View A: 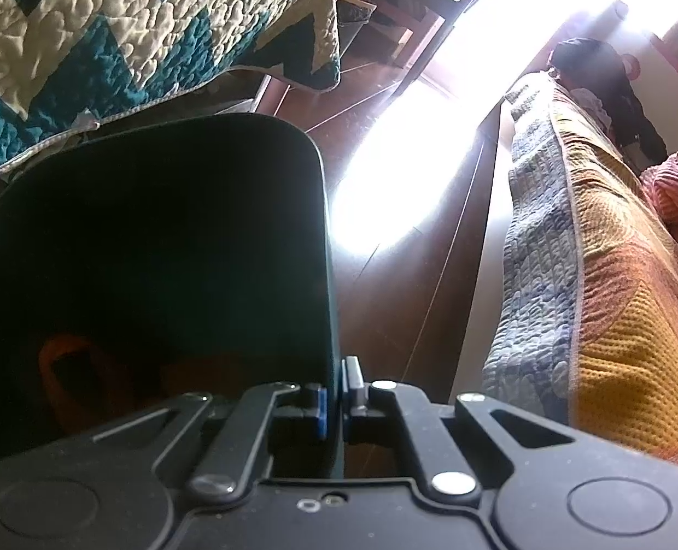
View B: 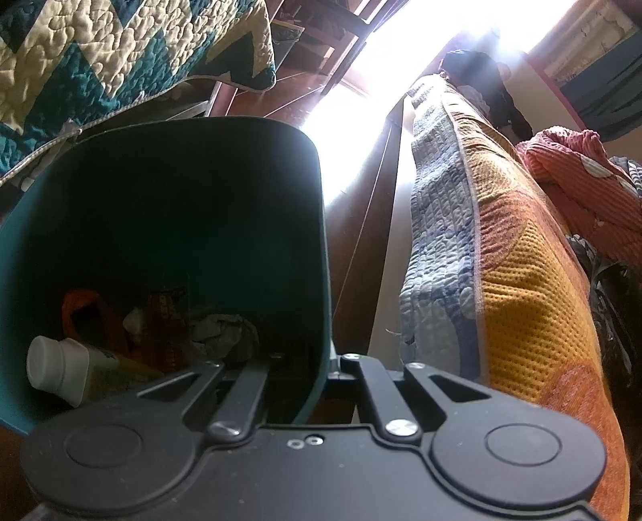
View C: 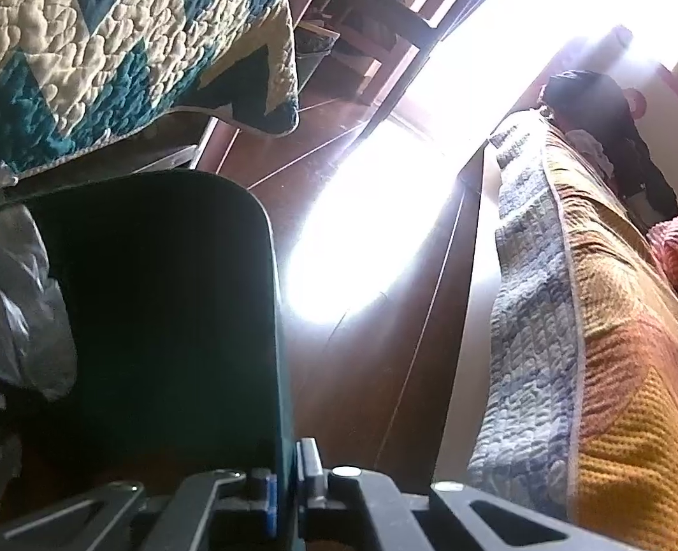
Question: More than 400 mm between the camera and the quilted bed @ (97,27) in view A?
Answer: no

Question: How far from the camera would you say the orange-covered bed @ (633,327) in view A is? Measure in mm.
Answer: 218

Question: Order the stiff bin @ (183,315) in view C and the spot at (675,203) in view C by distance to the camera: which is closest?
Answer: stiff bin @ (183,315) in view C

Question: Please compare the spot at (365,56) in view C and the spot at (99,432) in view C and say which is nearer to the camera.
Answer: spot at (99,432) in view C

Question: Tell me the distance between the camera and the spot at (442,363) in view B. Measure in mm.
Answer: 204

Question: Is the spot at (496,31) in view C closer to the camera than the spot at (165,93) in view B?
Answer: no

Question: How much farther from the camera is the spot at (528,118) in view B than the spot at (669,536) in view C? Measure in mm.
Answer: 1040

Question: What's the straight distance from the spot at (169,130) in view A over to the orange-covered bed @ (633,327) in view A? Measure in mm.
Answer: 303

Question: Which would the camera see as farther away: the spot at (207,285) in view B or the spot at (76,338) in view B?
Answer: spot at (207,285) in view B

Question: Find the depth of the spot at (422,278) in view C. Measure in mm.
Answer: 1034

